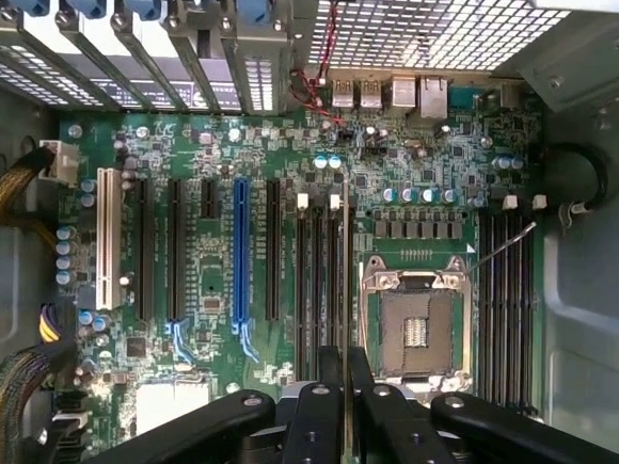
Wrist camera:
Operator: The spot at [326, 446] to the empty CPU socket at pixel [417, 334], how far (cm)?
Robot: Approximately 21.3 centimetres.
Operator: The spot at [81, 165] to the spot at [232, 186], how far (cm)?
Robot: Approximately 9.6 centimetres.
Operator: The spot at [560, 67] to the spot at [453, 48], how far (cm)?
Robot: Approximately 5.4 centimetres.
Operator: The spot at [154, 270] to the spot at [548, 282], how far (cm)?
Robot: Approximately 26.5 centimetres.
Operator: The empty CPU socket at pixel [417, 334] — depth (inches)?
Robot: Approximately 11.1 inches.
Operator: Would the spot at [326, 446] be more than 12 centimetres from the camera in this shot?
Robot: No.
